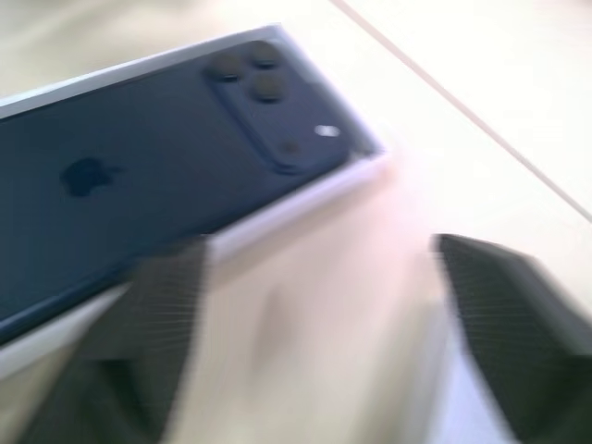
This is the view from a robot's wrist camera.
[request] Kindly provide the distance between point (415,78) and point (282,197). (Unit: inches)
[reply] about 5.4 in
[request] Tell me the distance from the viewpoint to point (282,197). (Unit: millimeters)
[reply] about 141 mm
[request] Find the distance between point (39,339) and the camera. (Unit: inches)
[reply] about 4.1 in
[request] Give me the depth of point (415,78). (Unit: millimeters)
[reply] about 221 mm
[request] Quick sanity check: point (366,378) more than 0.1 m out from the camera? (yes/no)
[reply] yes
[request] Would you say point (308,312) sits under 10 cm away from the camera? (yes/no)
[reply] no
